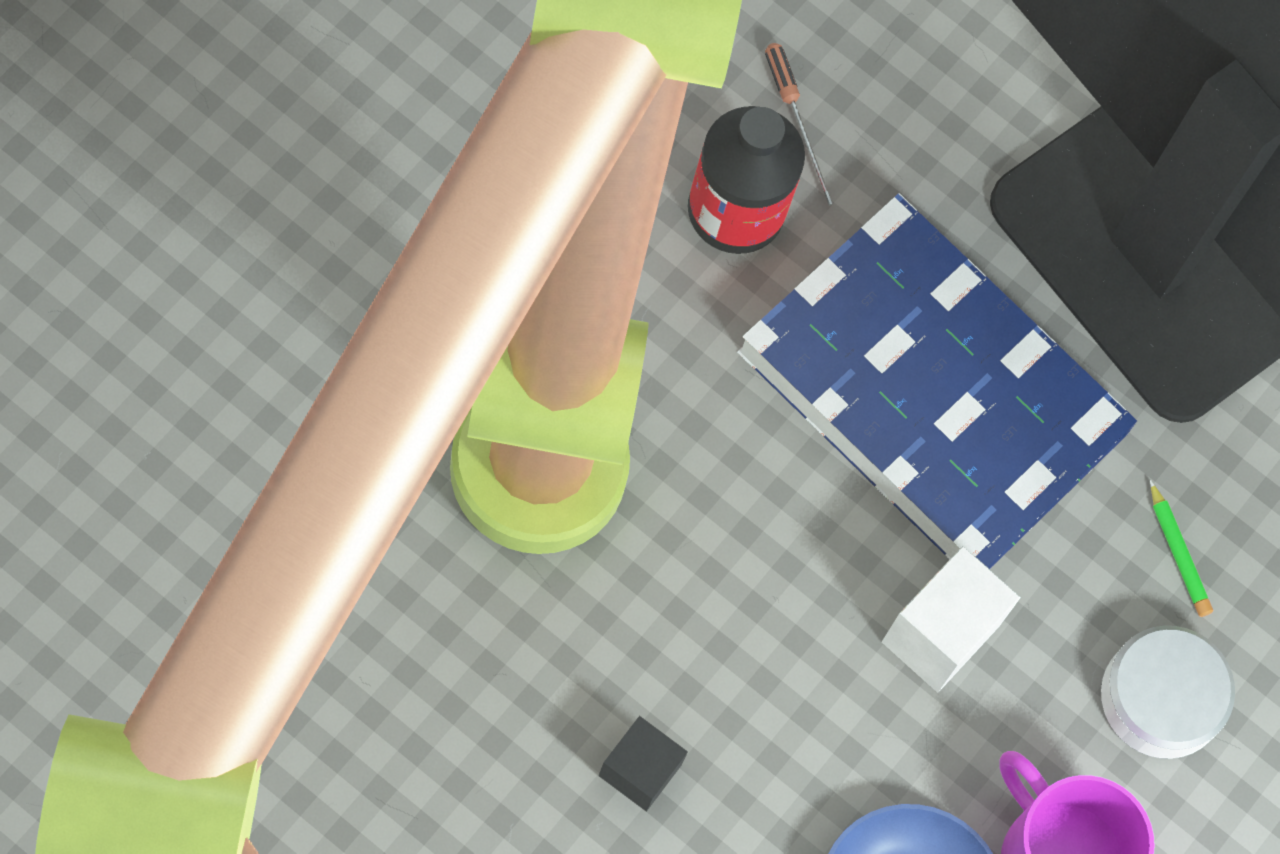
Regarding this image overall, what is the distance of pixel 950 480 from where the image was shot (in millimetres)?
2310

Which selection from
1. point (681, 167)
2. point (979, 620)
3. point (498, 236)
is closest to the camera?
point (498, 236)

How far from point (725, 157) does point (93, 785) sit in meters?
0.762

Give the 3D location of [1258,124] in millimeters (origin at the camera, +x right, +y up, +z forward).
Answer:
(387, 189, 2142)

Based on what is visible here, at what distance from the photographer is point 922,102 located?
95.81 inches

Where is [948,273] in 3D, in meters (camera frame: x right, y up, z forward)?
(0.213, 0.106, 2.359)

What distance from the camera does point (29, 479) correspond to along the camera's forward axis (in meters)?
2.282

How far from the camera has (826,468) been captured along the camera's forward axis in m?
2.339

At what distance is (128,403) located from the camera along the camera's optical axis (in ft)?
7.566

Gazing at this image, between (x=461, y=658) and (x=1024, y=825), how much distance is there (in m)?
0.387

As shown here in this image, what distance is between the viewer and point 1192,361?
7.805ft

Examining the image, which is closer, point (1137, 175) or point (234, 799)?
point (234, 799)

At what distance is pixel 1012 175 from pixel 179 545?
25.13 inches

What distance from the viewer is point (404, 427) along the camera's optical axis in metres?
1.695

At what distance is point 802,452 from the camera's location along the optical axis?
234.1 centimetres

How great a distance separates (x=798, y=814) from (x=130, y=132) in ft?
2.158

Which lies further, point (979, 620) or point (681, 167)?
point (681, 167)
